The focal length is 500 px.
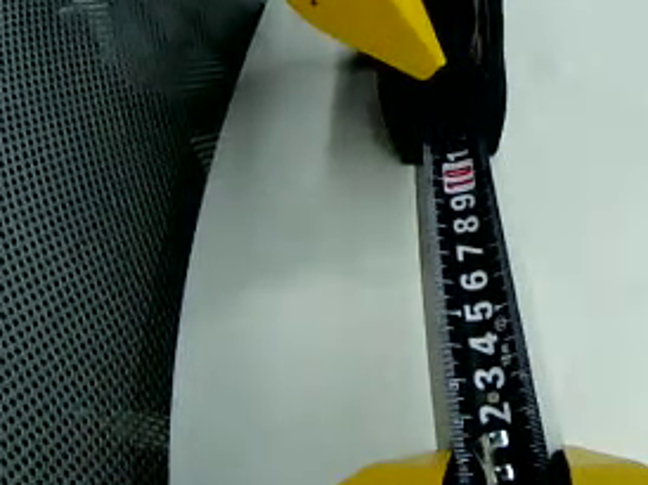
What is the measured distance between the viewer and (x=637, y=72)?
177 mm

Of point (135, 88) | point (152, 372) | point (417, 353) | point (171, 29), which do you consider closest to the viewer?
point (417, 353)

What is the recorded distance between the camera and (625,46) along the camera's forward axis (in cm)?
18.7

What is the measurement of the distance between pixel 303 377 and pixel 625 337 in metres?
0.099

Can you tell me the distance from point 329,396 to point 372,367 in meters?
0.016

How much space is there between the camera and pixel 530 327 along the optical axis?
0.454ft

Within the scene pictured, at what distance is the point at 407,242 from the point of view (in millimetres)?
168

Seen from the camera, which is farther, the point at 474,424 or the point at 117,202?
the point at 117,202

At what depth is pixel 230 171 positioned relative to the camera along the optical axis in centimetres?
21.3

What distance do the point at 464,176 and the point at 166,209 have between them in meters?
0.140

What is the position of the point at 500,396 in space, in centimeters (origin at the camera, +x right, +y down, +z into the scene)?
(4.4, 4.0, 12.0)

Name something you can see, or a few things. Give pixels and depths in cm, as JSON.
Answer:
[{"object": "blade", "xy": [478, 311], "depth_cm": 13.4}]

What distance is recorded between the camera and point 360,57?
9.06 inches

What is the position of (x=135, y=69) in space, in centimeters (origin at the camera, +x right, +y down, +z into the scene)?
(-9.9, -8.1, 23.0)

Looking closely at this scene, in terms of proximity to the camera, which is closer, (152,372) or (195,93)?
(152,372)

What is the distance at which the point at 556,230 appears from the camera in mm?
152

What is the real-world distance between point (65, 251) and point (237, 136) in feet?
0.305

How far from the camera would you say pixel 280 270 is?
0.178 m
